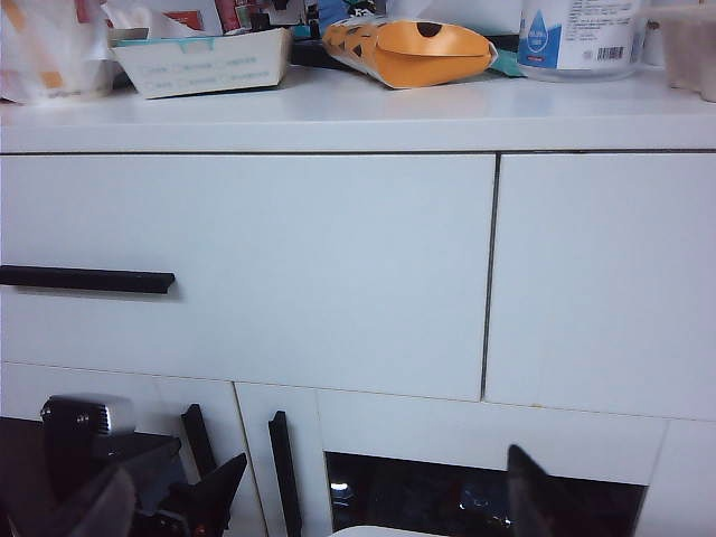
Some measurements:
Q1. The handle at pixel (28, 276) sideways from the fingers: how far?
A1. Left: 241 mm.

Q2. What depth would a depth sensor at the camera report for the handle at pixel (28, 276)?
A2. 372 mm.

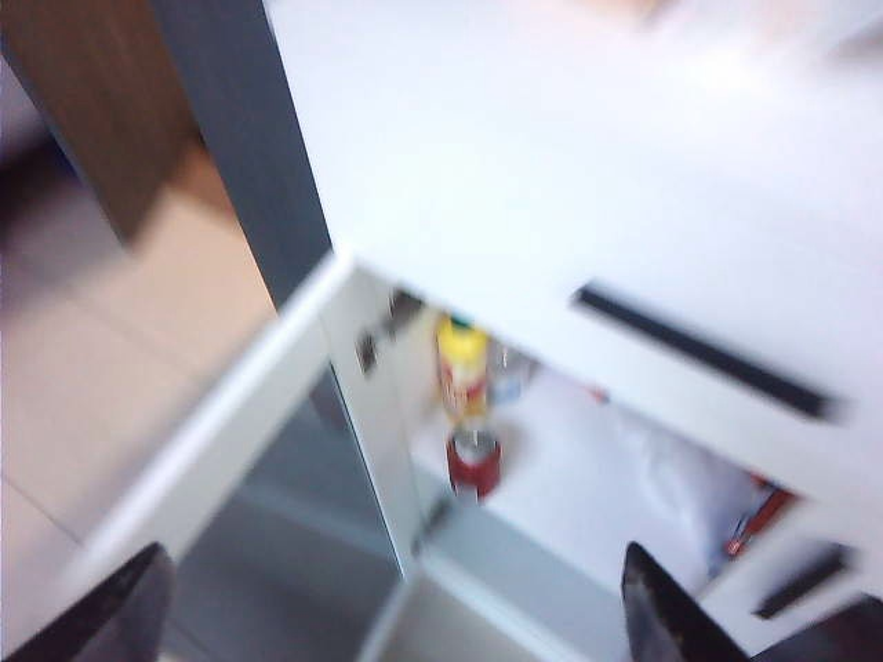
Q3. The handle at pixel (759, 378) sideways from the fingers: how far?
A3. Right: 167 mm.

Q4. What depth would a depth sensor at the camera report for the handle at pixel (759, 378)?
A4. 331 mm.

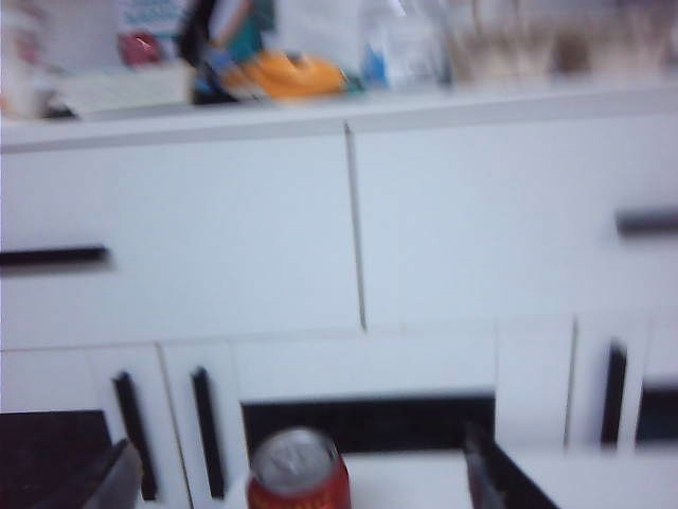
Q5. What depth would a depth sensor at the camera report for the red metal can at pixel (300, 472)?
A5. 297 mm.

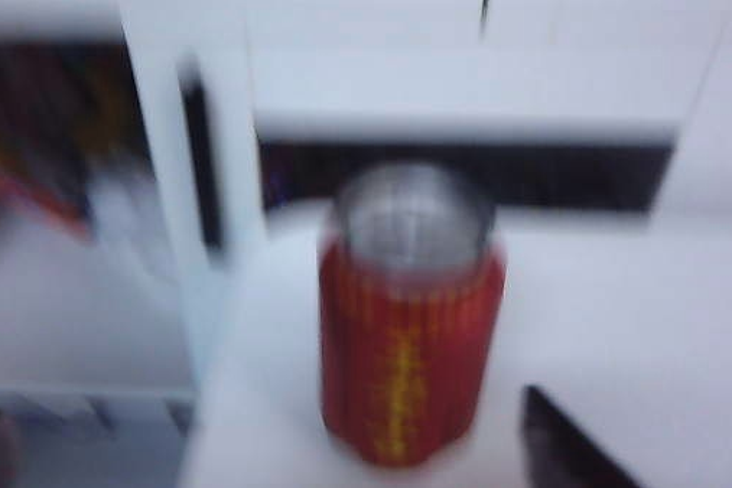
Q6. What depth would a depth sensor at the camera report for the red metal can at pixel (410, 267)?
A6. 209 mm.

